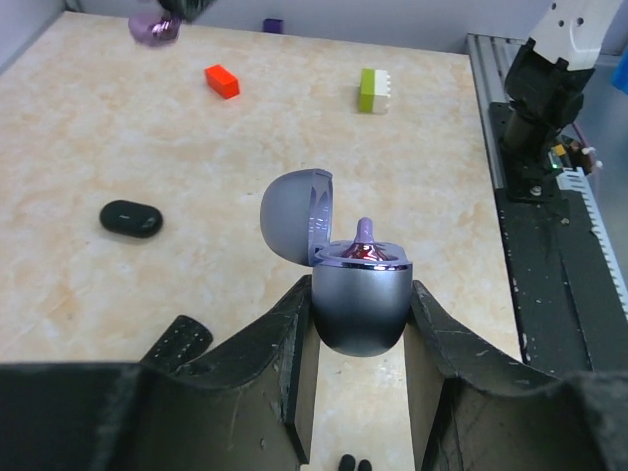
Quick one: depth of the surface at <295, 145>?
58.5 centimeters
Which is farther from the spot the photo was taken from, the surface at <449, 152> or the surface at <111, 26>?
the surface at <111, 26>
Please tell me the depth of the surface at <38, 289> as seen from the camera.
45.4 centimeters
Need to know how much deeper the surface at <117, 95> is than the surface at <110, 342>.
22.8 centimeters
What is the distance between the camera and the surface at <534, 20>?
73.6 centimeters
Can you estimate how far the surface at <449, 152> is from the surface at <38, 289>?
50.4 centimeters
